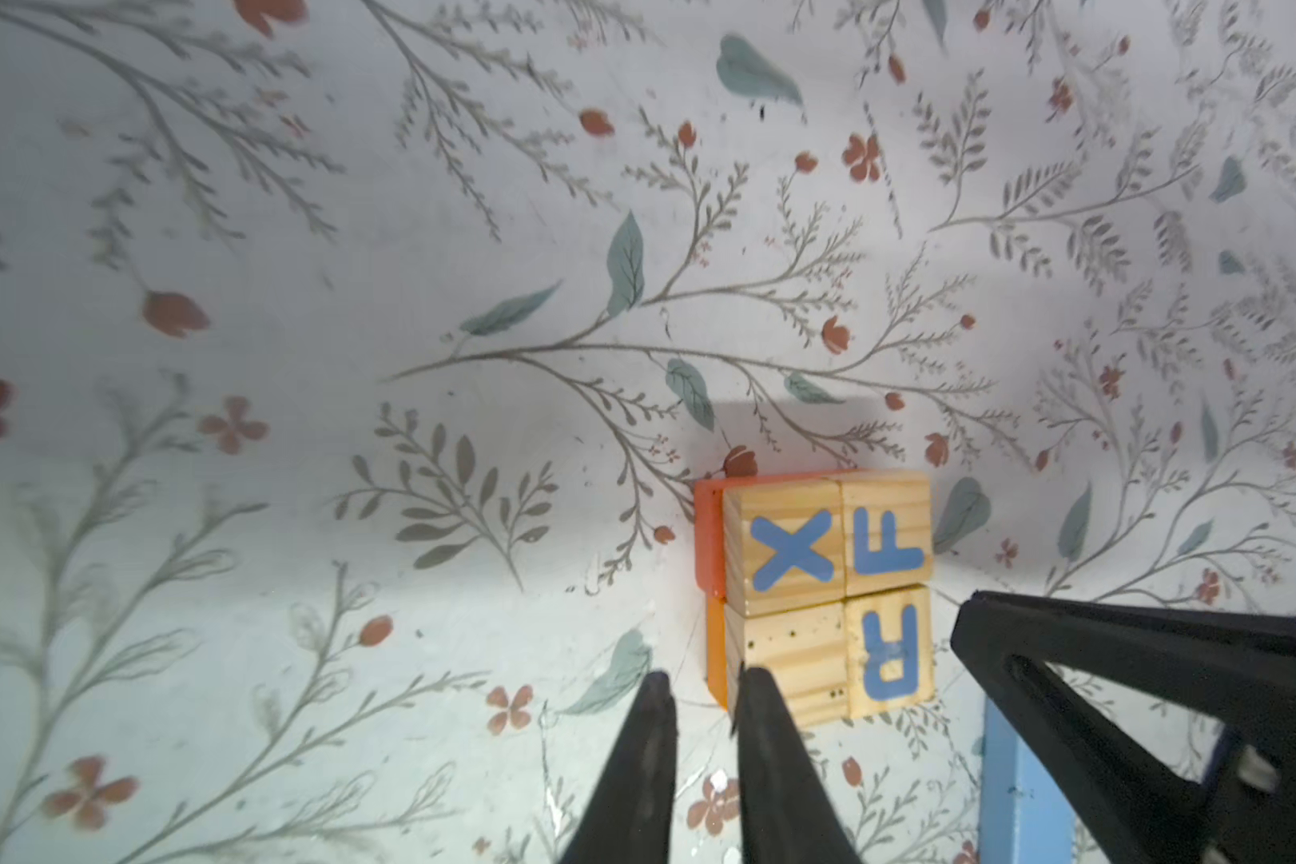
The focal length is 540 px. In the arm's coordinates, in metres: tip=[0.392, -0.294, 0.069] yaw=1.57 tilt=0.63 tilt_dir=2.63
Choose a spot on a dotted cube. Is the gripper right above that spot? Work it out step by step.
Dotted cube: at (784, 649)
Spot straight below the gripper: (632, 600)
Gap right in the picture ≈ 0.033 m
Gap up in the picture ≈ -0.008 m
Picture right, in the arm's axes = (cos(yaw), sin(yaw)) = (cos(1.57), sin(1.57)) = (0.001, 1.000)
Picture up, in the arm's axes = (-sin(yaw), cos(yaw)) = (-1.000, 0.001)
Move = gap right * picture right + gap up * picture up = 0.033 * (0.001, 1.000) + (-0.008) * (-1.000, 0.001) = (0.008, 0.033) m
Goal = tip + move = (0.392, -0.294) + (0.008, 0.033) = (0.400, -0.261) m
Length of the move = sqrt(0.008^2 + 0.033^2) = 0.034 m
Lined up (within 0.02 m)? 0.034 >= 0.02, so no
